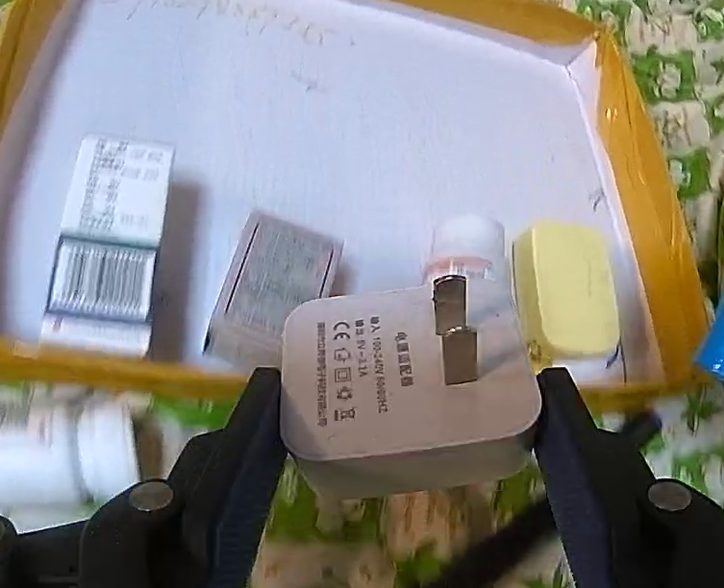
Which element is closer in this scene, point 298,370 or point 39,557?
point 39,557

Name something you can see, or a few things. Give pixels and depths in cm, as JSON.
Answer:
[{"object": "barcoded box", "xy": [112, 243], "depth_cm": 17.8}, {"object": "small bottle", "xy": [465, 245], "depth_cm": 22.9}, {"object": "white charger plug", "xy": [406, 387], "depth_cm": 11.1}, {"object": "grey box", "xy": [271, 296], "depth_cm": 18.8}, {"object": "yellow block", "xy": [566, 286], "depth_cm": 25.0}]

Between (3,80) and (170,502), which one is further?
(3,80)

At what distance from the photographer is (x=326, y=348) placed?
11.8 cm

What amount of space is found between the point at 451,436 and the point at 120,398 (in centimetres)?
12.8

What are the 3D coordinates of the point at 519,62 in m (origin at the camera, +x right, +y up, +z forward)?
(0.096, 0.140, 0.334)

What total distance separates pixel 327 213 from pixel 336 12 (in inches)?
5.09

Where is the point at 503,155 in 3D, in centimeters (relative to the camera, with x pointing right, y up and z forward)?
(7.3, 7.2, 29.5)

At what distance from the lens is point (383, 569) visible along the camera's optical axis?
0.643ft

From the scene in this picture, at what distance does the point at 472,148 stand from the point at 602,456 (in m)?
0.228

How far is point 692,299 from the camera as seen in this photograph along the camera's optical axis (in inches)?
9.97

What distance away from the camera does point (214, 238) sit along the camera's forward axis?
0.226 meters

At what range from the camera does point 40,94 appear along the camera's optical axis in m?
0.220

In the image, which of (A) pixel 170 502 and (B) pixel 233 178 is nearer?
(A) pixel 170 502

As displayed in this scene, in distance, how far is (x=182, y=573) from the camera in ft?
0.235

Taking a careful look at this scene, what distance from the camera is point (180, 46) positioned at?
0.255 meters

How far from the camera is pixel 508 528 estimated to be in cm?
20.8

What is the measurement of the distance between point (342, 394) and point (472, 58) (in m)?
0.267
